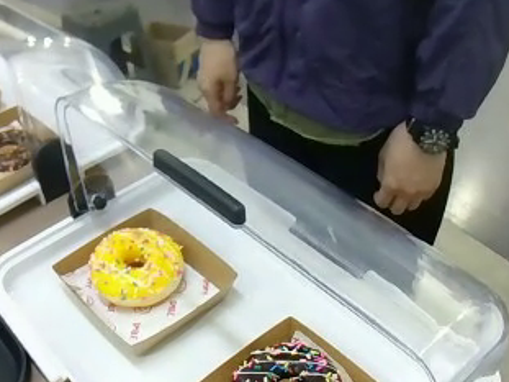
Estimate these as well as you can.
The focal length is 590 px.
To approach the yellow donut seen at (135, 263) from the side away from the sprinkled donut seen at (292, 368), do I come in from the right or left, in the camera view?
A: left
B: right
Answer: A: left
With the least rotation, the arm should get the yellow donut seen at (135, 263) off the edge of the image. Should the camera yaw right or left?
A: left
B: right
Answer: B: right
